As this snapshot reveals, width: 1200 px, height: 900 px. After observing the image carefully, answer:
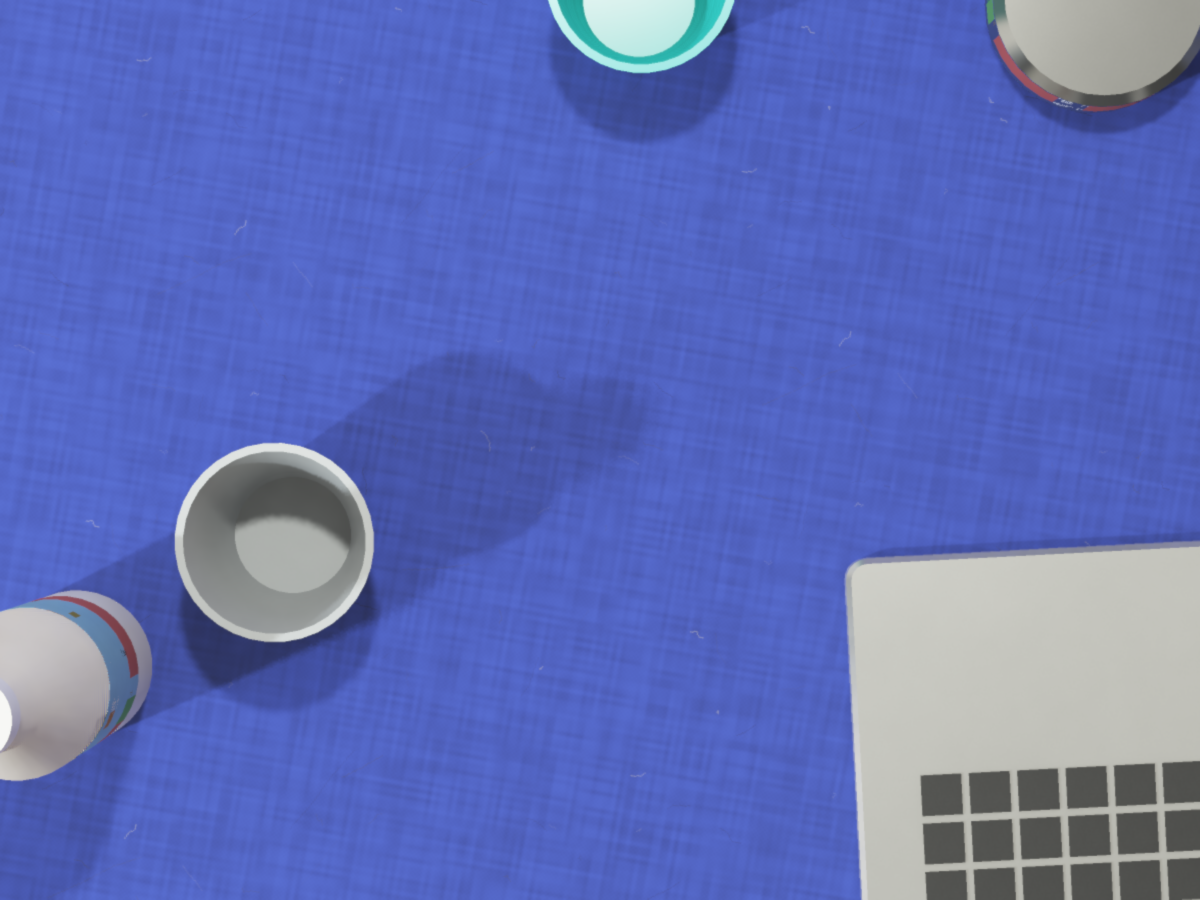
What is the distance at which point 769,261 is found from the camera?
1.317 m

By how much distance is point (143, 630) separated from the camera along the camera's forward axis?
51.91 inches

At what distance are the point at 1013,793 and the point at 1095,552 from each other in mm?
100

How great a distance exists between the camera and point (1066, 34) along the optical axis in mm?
1281

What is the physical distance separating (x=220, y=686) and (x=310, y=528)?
0.238ft

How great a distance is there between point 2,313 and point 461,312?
18.1 cm

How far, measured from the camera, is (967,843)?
130.8cm

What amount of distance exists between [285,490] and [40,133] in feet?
0.562

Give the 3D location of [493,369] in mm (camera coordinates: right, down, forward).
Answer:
(-42, -32, 1317)

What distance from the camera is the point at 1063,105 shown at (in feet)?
4.272

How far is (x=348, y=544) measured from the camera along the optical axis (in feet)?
4.311

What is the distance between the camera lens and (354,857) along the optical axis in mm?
1320

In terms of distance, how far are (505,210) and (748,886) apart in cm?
28.4

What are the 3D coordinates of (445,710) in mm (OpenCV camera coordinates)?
(-61, 103, 1319)

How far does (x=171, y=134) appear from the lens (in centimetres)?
131.6

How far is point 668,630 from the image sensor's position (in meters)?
1.319

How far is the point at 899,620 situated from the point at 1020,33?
0.763 feet

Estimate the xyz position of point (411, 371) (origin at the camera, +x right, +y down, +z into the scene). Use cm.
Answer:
(-7.5, -3.1, 131.7)
